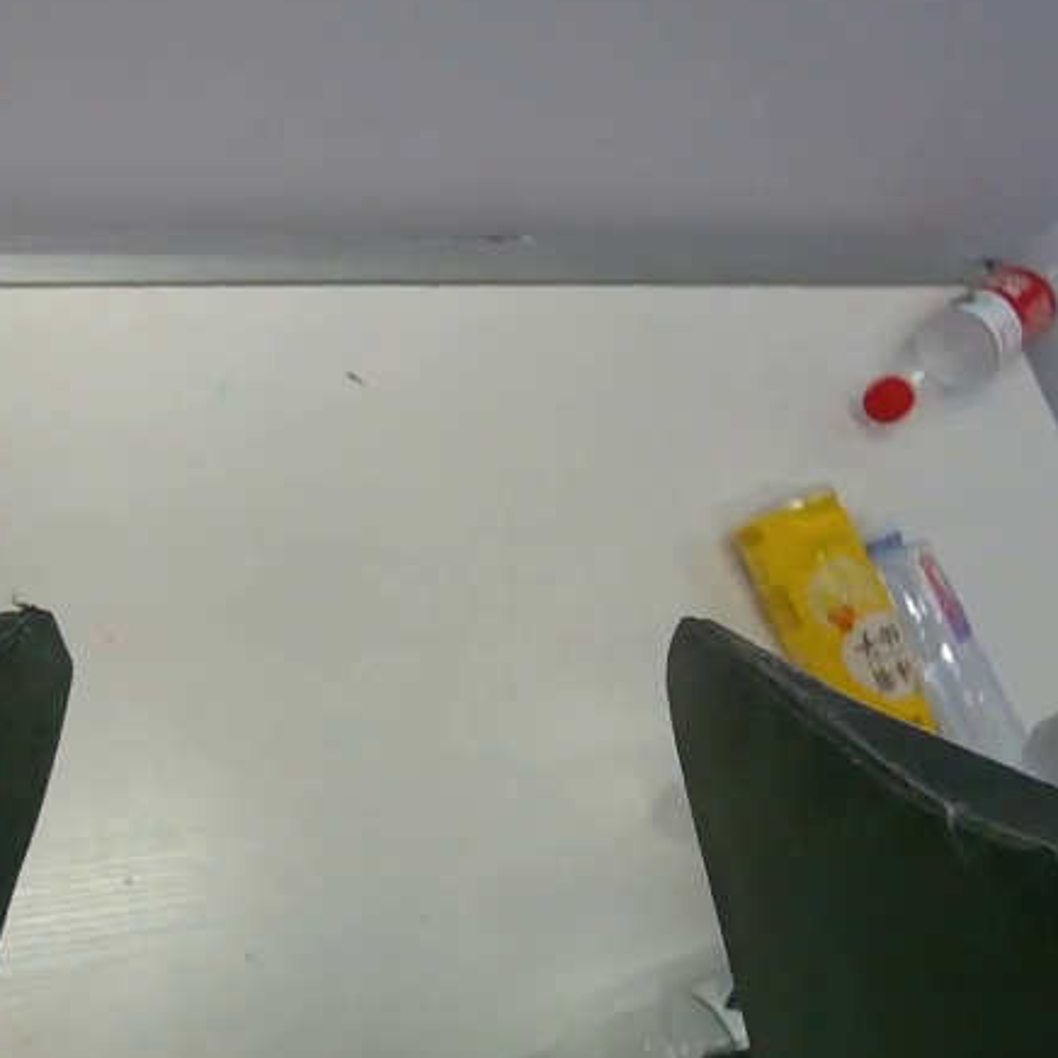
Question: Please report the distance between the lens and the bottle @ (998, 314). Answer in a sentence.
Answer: The bottle @ (998, 314) lies at roughly 76.3 centimeters from the camera.

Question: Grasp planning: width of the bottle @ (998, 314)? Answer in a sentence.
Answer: The estimated width of the bottle @ (998, 314) is 6.1 centimeters.

